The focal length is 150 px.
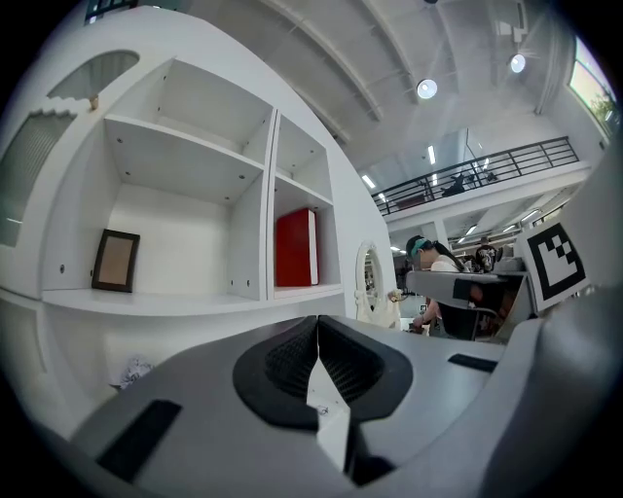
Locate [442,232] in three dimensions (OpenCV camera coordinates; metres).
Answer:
(3.461, -0.382, 3.199)

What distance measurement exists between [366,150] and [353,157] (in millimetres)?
471

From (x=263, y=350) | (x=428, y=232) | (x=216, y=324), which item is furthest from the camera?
(x=428, y=232)

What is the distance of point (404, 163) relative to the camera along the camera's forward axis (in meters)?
4.161

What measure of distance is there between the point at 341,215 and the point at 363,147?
4.474 m

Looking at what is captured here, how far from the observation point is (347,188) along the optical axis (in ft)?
4.213

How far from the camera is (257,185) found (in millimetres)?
345

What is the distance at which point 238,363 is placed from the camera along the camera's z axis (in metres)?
0.051

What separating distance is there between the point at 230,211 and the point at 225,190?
0.107 meters

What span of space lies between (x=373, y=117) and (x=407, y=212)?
3.060m

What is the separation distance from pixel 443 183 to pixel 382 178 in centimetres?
207.8

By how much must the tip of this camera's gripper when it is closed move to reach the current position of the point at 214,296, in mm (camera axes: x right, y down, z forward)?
(-257, 71, 210)

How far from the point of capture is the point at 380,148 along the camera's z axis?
156.34 inches

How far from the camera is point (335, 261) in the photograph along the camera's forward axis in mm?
506

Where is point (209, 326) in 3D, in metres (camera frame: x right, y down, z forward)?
(-0.307, 0.235, 0.351)

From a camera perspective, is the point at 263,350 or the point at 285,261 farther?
the point at 285,261

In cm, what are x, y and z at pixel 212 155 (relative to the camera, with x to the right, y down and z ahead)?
(-22.2, -20.3, 25.5)

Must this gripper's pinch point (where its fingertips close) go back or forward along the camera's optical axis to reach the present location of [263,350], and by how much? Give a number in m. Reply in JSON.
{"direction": "back", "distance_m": 0.048}

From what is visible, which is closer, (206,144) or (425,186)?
(206,144)

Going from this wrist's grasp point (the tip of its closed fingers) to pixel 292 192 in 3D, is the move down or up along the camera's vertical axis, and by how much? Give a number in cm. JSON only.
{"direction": "up", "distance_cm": 22.4}

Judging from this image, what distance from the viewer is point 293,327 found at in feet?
0.292

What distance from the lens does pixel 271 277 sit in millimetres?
300

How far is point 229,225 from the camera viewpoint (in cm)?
46.5

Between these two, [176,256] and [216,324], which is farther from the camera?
[216,324]

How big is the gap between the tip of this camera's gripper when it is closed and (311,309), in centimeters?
49.0

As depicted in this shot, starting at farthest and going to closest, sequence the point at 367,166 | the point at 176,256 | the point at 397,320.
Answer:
the point at 367,166 > the point at 397,320 > the point at 176,256

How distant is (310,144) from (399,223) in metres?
4.245
